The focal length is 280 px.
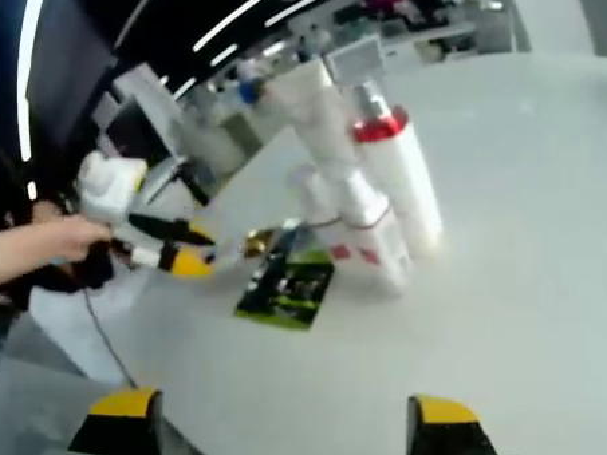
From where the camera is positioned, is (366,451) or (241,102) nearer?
(366,451)

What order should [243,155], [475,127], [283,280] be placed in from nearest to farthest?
[283,280] → [475,127] → [243,155]

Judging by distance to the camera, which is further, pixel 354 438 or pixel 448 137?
pixel 448 137

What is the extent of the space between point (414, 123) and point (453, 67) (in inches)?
17.85

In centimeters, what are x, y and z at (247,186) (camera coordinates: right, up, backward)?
(-13.0, 9.8, -65.5)

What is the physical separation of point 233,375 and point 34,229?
304 mm

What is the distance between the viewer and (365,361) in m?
0.190

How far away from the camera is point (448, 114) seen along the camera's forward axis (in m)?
0.444

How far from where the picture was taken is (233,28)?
3545 millimetres

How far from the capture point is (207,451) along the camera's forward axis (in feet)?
0.576

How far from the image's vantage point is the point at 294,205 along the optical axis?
0.447 m

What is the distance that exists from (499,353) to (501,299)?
44 mm

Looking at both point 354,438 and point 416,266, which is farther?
point 416,266

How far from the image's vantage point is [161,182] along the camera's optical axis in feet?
2.134

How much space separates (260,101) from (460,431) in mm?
3106

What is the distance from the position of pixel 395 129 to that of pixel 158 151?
2.258 ft

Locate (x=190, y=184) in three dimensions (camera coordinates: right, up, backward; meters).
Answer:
(-0.366, 0.152, -0.880)

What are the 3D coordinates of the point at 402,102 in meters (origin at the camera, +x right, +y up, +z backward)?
(0.239, 0.304, -0.605)

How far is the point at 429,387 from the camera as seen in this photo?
0.151 metres

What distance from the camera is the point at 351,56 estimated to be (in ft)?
5.110

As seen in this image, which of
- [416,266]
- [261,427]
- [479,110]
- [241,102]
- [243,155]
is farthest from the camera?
[243,155]

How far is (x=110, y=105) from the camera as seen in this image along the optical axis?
647 millimetres

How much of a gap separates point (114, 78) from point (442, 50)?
246.6 centimetres
